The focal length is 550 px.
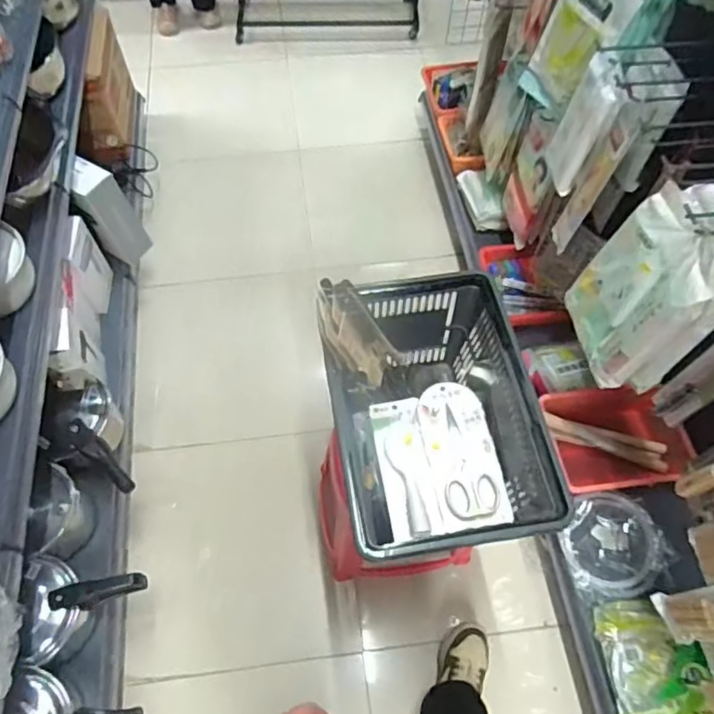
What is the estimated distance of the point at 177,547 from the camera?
1489 millimetres

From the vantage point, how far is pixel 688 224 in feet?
2.87

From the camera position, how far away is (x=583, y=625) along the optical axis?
1.20 m

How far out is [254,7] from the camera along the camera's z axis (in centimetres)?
241.7

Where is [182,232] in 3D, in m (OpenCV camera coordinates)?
(-0.781, -0.548, 2.476)

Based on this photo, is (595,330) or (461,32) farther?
(461,32)

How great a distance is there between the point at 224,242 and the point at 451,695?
6.631 ft

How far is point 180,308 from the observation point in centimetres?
177.2

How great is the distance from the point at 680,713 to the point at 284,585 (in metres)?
0.99

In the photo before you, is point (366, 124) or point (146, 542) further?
point (366, 124)

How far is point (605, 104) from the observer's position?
1062 millimetres

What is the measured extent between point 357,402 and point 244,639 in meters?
0.85

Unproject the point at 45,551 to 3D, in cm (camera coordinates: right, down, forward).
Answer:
(-64.8, 40.4, 109.9)

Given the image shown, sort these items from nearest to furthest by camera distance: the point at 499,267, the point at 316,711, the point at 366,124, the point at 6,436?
the point at 316,711
the point at 6,436
the point at 499,267
the point at 366,124

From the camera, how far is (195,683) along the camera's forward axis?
1.24m

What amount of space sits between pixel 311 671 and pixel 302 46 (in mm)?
2463

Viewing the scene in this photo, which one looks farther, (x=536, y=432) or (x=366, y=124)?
(x=366, y=124)

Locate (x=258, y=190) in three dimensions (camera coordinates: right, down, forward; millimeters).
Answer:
(-423, -704, 2390)

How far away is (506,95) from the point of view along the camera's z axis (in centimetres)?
147.4

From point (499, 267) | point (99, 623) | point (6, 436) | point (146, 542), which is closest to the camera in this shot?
point (6, 436)

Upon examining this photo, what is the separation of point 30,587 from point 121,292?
2.743 feet

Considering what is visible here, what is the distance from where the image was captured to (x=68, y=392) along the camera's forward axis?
1.29 meters

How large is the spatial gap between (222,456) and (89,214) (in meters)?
0.75
